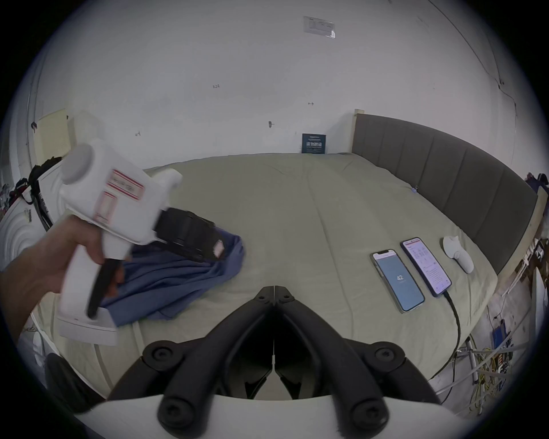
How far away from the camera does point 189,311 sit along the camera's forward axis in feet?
0.69

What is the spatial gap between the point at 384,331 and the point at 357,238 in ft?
0.70

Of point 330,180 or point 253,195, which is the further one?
point 330,180

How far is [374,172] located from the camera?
25.97 inches

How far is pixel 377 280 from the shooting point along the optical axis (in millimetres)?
254

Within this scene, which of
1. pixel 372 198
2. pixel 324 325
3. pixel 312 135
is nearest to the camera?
pixel 324 325

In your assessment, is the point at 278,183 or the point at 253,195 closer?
the point at 253,195

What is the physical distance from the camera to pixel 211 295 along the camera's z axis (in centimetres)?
23.6

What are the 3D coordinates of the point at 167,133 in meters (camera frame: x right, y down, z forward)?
(-0.742, -0.601, 0.867)

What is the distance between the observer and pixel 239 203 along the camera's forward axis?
455 millimetres

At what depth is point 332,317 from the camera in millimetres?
209

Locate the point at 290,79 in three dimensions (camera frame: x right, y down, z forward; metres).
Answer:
(0.103, -0.902, 0.787)

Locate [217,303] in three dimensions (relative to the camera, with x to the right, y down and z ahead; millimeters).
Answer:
(-91, 133, 225)

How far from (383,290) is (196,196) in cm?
56.3

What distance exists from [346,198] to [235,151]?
847mm

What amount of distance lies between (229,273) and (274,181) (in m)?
0.41

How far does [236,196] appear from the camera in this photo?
1.604ft

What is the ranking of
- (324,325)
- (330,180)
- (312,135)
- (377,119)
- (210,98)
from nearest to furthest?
(324,325)
(330,180)
(377,119)
(210,98)
(312,135)

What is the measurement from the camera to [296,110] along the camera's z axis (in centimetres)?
91.9

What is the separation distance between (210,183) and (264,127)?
0.64 m

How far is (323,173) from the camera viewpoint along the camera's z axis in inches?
25.28

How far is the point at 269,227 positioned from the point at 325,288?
187 mm

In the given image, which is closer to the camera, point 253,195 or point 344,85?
point 253,195
